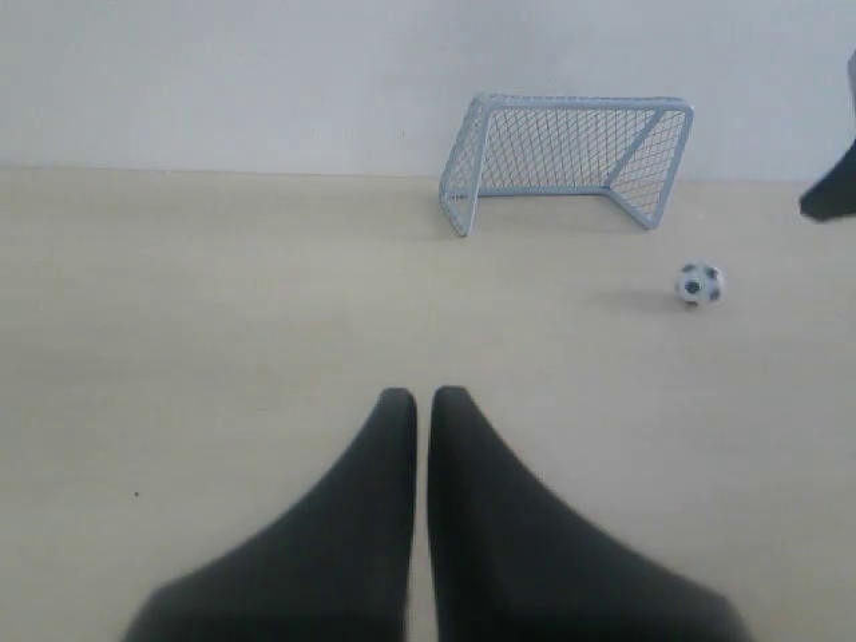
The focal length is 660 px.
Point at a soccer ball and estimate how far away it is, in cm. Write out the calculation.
Pixel: (700, 286)
Edge pixels: (695, 262), (703, 303)
Size in pixels = √((703 − 695)² + (303 − 262)²) = 42 px
Real size ≈ 3.2 cm
Distance = focal length × real size / size in pixels = 660 × 3.2 / 42 = 50.3 cm
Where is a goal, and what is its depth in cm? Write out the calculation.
Pixel: (522, 146)
Edge pixels: (448, 163), (676, 168)
Size in pixels = √((676 − 448)² + (168 − 163)²) = 228 px
Real size ≈ 22.4 cm
Distance = focal length × real size / size in pixels = 660 × 22.4 / 228 = 64.8 cm
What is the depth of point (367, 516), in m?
0.077
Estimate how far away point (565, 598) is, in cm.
5.6
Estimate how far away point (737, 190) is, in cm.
77.9
